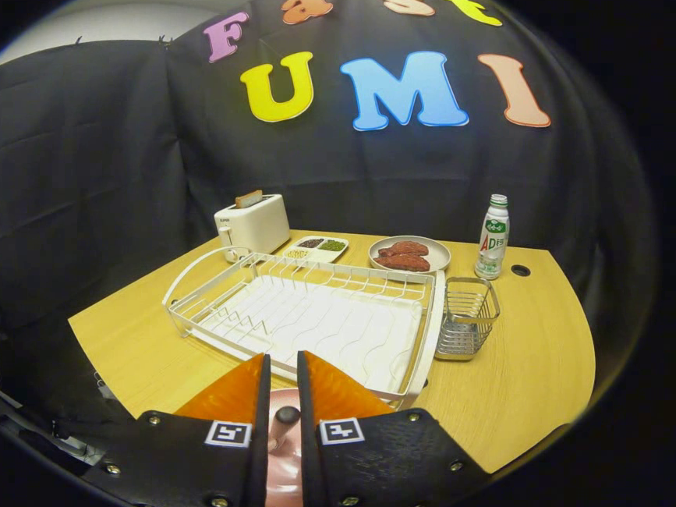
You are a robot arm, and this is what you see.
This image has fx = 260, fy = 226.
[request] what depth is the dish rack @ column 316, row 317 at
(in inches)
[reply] around 16.7 inches
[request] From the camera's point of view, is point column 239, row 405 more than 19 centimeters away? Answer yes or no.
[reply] no
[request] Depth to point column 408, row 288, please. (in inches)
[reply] around 19.2 inches
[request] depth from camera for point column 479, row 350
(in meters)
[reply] around 0.307 meters
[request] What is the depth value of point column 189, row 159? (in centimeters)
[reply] around 92.6 centimeters
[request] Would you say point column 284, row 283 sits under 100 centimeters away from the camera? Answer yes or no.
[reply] yes
